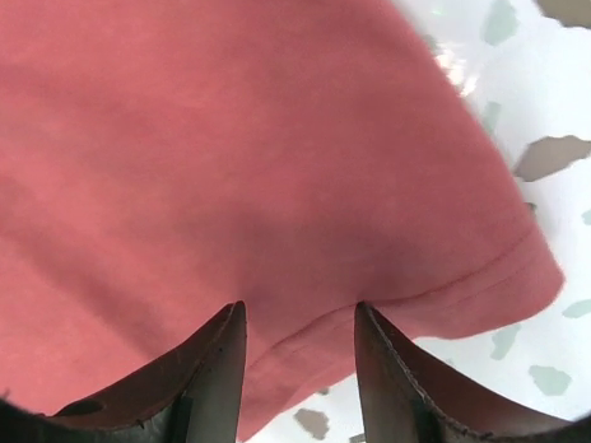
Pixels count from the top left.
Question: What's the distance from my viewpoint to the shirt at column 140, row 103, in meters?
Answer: Looking through the camera, the shirt at column 140, row 103 is about 0.130 meters away.

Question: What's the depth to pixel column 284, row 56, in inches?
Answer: The camera sees pixel column 284, row 56 at a depth of 4.8 inches.

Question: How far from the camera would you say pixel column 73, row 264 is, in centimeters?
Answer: Pixel column 73, row 264 is at a depth of 15.8 centimeters.

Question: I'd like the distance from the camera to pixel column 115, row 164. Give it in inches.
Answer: Along the camera's viewing axis, pixel column 115, row 164 is 5.5 inches out.

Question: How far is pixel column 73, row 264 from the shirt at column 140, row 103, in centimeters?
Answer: The straight-line distance between pixel column 73, row 264 and the shirt at column 140, row 103 is 6.0 centimeters.

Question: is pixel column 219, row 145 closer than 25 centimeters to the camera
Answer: Yep

